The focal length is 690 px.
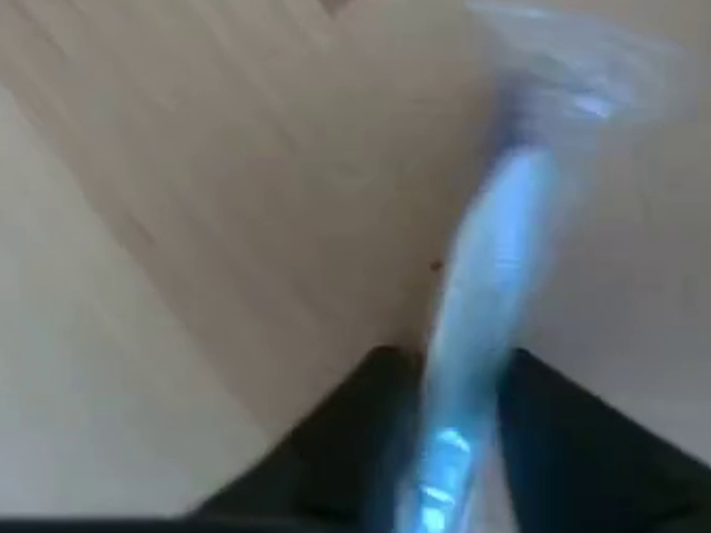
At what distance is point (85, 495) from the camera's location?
0.354 ft

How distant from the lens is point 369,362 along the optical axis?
98 millimetres

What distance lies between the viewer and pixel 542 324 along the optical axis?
0.317 ft

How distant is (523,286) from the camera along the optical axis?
95 millimetres

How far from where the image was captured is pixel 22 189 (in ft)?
0.321

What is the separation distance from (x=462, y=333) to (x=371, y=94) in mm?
35

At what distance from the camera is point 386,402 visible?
84 millimetres

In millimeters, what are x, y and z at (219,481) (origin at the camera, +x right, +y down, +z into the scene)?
(-21, 33, 106)

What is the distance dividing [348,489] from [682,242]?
5.9 centimetres

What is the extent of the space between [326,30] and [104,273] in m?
0.046

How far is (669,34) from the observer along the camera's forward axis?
87 mm

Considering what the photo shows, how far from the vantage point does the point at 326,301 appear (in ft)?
0.322

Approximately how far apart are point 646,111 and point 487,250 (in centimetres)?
2.8

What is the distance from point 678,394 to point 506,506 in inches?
1.17

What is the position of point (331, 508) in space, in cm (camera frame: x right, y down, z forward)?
(-0.2, 2.1, 6.1)

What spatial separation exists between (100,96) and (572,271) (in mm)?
69

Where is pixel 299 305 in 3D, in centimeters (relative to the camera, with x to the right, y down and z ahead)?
(-0.8, 0.6, 9.9)

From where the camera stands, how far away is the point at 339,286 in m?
0.097
